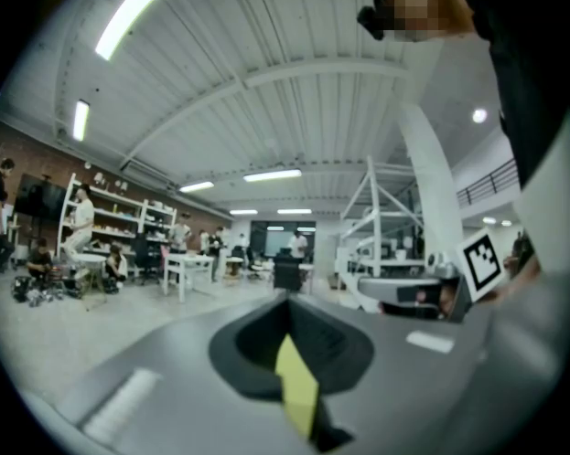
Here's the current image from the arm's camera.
Can you tell me which is farther away, the spot at pixel [198, 293] or the spot at pixel [245, 111]? Answer in JSON. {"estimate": "spot at pixel [198, 293]"}
Can you tell me which is farther away, the spot at pixel [381, 306] or the spot at pixel [182, 117]? Answer in JSON. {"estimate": "spot at pixel [182, 117]"}
Can you tell me which is farther away, the spot at pixel [304, 226] or the spot at pixel [265, 113]? Answer in JSON. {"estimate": "spot at pixel [304, 226]"}
What's the depth of the spot at pixel [235, 142] in this frame? Report lengths in m. Answer in JSON. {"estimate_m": 2.17}
I want to know how far the spot at pixel [198, 293] is from the spot at pixel [381, 306]. Report lengths in m. Answer in JSON. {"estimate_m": 3.22}
How far are the spot at pixel [265, 113] and the spot at pixel [245, 111] from each other? Report lengths in m. Answer in JSON. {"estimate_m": 0.28}
What is the direct line distance between the spot at pixel [235, 142] and the spot at pixel [182, 117]? Report lengths in m. Answer in JSON. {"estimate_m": 1.00}
